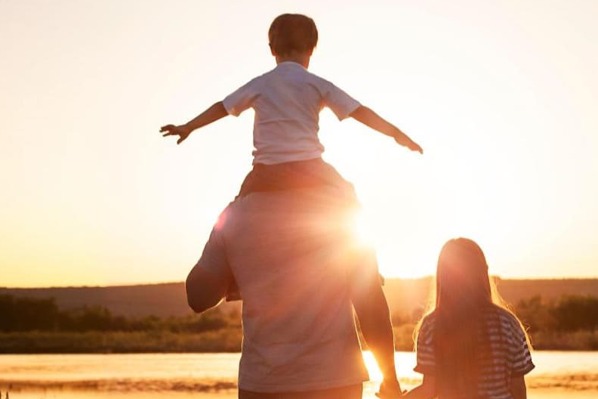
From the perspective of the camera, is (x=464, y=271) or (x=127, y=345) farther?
(x=127, y=345)

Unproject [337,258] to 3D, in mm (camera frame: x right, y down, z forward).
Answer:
(139, 213, 3973)

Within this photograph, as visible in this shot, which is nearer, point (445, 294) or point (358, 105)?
point (358, 105)

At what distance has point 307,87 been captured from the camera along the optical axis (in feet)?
13.6

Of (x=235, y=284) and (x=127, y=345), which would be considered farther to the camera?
(x=127, y=345)

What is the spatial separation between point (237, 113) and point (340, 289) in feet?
2.68

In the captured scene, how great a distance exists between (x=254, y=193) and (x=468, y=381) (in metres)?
2.53

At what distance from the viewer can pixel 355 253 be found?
4004mm

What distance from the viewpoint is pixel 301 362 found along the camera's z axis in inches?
156

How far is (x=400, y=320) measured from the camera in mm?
52237

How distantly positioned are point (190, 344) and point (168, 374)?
780 inches

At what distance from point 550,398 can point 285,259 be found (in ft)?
62.2

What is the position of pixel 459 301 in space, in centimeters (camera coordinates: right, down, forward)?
(93, 59, 628)

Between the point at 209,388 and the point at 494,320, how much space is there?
67.8ft

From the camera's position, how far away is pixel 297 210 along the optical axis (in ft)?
13.1

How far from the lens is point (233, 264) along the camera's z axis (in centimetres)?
410

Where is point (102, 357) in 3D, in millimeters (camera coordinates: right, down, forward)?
(-7851, 6319, 44347)

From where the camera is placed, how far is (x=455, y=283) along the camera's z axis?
6.31 m

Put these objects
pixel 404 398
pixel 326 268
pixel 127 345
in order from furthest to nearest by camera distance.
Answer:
pixel 127 345 → pixel 404 398 → pixel 326 268

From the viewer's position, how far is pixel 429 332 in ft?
21.1

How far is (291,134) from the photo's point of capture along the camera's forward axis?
13.5 ft

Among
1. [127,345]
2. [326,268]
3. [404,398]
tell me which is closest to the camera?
[326,268]

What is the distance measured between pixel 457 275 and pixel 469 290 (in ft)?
0.36
